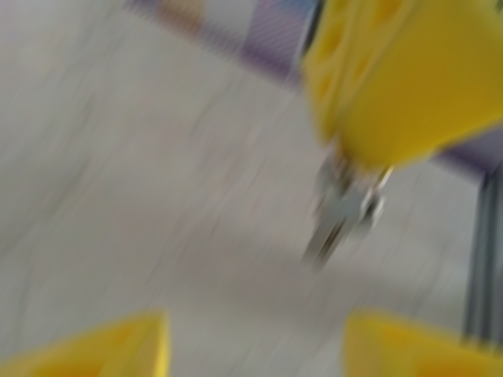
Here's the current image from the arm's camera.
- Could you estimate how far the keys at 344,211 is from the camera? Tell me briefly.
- Looks like 8.9 centimeters.
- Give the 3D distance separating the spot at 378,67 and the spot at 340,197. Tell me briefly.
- About 2.7 centimeters, straight-line.
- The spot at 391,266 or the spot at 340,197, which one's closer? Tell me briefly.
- Closer: the spot at 340,197
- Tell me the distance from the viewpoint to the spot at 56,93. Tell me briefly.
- Maybe 48.8 centimeters.
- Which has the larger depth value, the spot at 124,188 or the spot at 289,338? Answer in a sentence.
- The spot at 124,188 is further away.
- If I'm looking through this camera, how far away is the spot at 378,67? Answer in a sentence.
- I'd say 7.8 centimeters.
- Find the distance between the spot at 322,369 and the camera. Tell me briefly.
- 33.6 centimeters from the camera.
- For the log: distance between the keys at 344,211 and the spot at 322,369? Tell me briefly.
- Roughly 28.4 centimeters.
